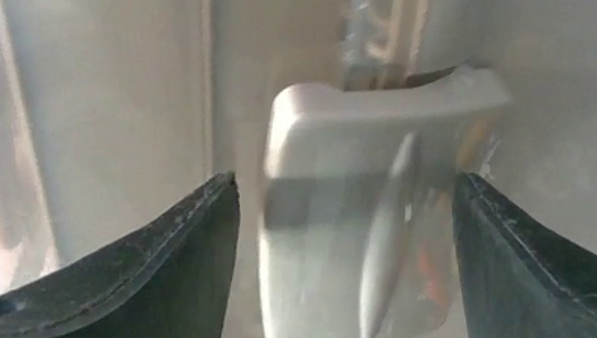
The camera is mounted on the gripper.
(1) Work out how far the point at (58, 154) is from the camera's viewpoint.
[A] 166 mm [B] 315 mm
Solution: A
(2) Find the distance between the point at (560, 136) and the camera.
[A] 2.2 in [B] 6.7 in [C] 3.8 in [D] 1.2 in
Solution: B
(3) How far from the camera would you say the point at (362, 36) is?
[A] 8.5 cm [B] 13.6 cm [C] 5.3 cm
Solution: B
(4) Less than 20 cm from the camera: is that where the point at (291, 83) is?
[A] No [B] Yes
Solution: B
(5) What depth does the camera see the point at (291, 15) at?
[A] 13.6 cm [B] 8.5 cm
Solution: A
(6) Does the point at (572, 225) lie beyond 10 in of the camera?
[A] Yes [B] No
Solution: B
